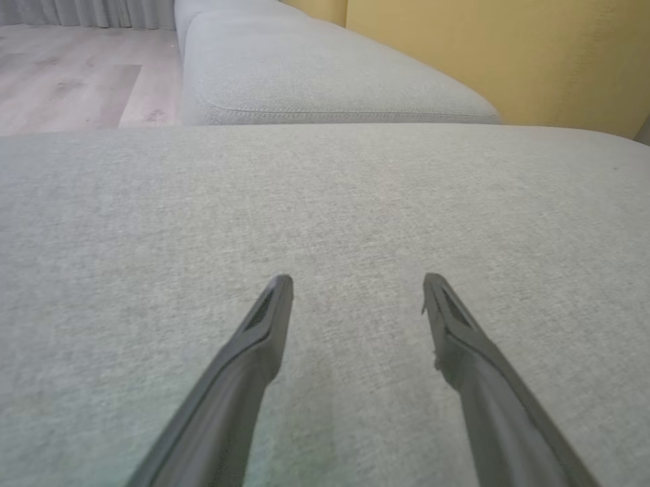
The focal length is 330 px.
**In this picture, how far from the camera is the point at (289,24)? Measure in inches. Number only.**
37.6

**Which object, the point at (191,100) or the point at (357,414), has more distance to the camera?**
point at (191,100)

**How far into the scene is the point at (575,333), counting from the camera? Measure in inches. Number only.**
4.8

